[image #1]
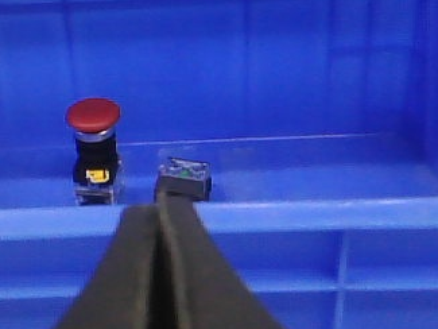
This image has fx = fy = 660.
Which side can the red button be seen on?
left
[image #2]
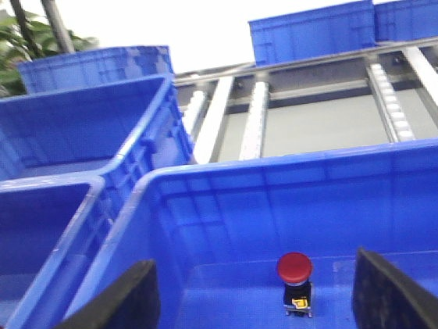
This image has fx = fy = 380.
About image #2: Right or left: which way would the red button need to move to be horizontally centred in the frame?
left
